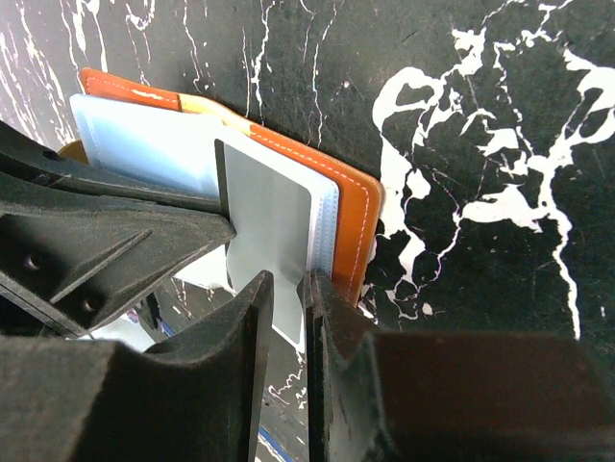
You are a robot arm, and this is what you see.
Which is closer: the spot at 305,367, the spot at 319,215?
The spot at 319,215
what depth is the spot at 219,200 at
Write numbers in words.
Seventeen centimetres
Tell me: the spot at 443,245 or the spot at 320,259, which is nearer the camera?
The spot at 443,245
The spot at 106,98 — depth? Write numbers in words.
Sixteen centimetres
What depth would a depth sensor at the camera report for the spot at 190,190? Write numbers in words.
Seventeen centimetres
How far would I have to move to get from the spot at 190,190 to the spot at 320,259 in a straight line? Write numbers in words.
Seven centimetres
